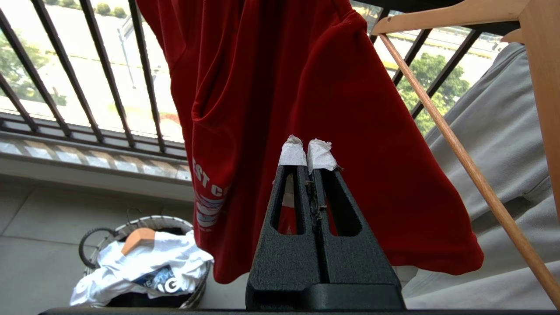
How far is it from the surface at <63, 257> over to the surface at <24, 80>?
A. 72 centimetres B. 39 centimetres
A

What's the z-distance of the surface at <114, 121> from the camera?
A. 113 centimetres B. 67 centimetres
A

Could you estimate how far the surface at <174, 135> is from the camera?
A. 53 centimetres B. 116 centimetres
B

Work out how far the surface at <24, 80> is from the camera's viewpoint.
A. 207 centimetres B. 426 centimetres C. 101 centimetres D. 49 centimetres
C

